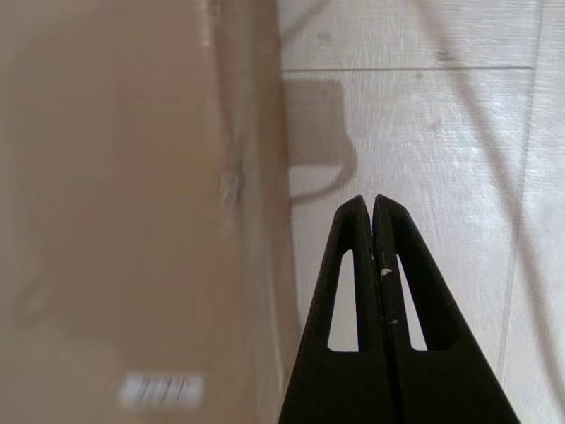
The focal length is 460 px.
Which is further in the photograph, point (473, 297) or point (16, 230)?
point (473, 297)

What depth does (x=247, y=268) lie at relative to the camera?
0.226m

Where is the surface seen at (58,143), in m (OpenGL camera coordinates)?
(-0.103, 0.031, -0.223)

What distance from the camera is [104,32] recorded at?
0.685 ft

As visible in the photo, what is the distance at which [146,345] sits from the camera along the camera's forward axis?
23.2cm

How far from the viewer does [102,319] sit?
233mm

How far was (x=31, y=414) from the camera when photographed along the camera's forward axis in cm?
24.5

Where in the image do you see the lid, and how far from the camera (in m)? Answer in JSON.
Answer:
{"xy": [56, 183], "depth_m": 0.226}

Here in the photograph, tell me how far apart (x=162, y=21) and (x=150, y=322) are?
0.458 feet

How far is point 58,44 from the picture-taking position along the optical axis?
214mm

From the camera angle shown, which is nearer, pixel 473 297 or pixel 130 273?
pixel 130 273

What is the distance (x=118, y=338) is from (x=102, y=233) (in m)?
0.053

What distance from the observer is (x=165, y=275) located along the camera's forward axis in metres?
0.227

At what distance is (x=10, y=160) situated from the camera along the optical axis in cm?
22.7

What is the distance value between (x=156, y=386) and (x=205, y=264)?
0.068 meters

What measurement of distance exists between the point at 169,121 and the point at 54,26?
63mm

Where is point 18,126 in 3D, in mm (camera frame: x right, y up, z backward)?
(-121, 39, -224)
